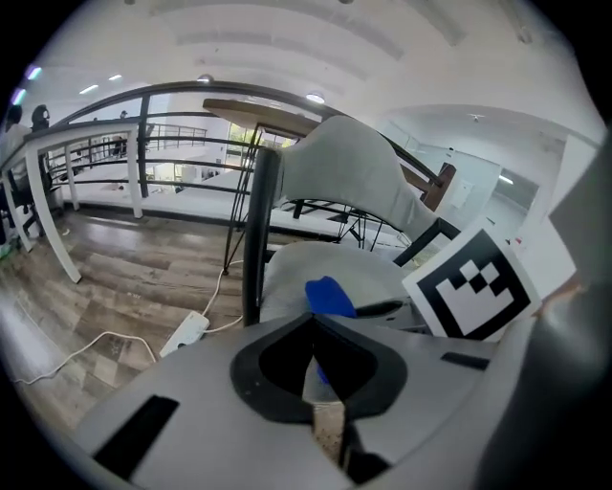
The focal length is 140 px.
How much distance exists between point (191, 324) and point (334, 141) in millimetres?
788

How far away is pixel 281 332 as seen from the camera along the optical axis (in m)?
0.075

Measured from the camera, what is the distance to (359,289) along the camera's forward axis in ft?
0.873

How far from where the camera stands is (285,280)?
0.240 meters

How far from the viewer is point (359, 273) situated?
12.39 inches

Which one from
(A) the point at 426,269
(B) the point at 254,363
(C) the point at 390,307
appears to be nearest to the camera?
(B) the point at 254,363

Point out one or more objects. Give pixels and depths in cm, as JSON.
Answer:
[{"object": "seat", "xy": [325, 267], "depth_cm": 30.0}, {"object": "blue cloth", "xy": [329, 295], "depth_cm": 17.8}]

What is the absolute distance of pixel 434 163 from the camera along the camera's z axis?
2.789 m

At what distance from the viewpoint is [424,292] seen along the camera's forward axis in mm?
69

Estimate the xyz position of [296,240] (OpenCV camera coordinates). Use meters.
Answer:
(-0.098, -0.035, 1.153)

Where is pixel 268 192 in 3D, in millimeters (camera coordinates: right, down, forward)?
(-40, -51, 134)

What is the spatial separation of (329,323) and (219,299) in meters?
0.669

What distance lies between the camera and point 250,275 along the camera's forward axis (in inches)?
6.35

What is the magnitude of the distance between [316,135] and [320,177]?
0.110 m

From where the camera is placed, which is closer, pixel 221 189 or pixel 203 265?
pixel 203 265

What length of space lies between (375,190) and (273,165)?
410 millimetres

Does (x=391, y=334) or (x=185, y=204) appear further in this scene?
(x=185, y=204)

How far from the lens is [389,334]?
69 millimetres
